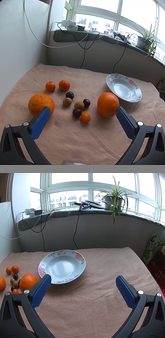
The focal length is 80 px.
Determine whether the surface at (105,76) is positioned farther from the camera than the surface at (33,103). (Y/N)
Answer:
Y
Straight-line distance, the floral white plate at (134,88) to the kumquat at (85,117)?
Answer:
277 millimetres
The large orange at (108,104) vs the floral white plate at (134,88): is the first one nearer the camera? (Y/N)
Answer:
Y
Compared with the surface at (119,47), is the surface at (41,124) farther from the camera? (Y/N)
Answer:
N
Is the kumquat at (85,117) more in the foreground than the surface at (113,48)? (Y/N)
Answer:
Y
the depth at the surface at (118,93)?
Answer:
293 millimetres
